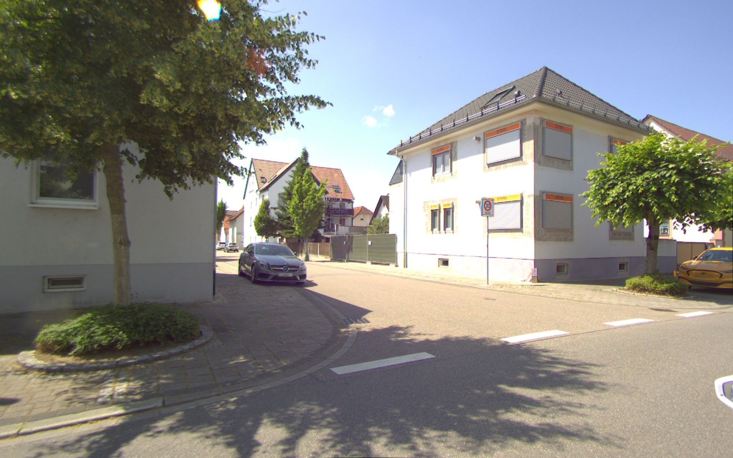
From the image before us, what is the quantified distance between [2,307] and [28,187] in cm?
221

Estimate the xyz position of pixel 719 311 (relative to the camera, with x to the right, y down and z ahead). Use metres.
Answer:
(8.30, 1.81, 8.92)

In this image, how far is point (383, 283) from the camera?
41.8ft

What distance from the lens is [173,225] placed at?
8.43 meters

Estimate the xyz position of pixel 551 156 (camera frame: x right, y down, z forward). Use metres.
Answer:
(7.58, -3.00, 15.61)

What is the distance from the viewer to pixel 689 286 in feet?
46.7

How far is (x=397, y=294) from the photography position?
10.6m

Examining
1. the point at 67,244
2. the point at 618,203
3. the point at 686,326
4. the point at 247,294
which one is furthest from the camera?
the point at 618,203

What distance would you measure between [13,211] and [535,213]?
50.9 feet

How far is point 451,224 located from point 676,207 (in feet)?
29.3

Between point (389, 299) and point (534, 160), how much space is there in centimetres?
928

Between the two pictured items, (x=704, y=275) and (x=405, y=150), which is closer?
(x=704, y=275)

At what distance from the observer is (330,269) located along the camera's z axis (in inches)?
724

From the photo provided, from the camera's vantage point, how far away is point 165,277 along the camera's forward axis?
833 centimetres

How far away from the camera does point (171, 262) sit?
331 inches

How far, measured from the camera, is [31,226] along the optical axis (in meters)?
7.21

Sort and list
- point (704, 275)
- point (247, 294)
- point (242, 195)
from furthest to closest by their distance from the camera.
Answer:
point (242, 195) → point (704, 275) → point (247, 294)

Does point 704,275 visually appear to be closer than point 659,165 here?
No

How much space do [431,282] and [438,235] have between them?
6.32 metres

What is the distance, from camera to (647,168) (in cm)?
1156

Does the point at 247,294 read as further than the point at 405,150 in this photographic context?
No

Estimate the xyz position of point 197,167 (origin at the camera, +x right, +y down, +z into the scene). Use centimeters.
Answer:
(-271, -98, 594)

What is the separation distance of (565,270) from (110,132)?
1659 cm
